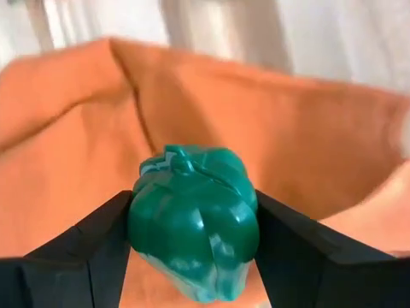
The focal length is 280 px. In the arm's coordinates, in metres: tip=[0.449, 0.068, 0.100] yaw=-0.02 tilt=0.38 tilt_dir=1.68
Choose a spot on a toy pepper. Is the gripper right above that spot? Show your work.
Toy pepper: at (194, 219)
Spot straight below the gripper: (192, 201)
Error right in the image ≈ -0.001 m
Error up in the image ≈ 0.000 m
Image right, in the arm's axes = (cos(yaw), sin(yaw)) = (cos(-0.02), sin(-0.02)) = (1.000, -0.020)
Image up, in the arm's axes = (-sin(yaw), cos(yaw)) = (0.020, 1.000)
Move = error right * image right + error up * image up = -0.001 * (1.000, -0.020) + 0.000 * (0.020, 1.000) = (-0.001, 0.000) m
Goal = tip + move = (0.449, 0.068) + (-0.001, 0.000) = (0.448, 0.068) m
Length of the move = sqrt((-0.001)^2 + 0.000^2) = 0.001 m
Lined up (within 0.02 m)? 0.001 < 0.02, so yes
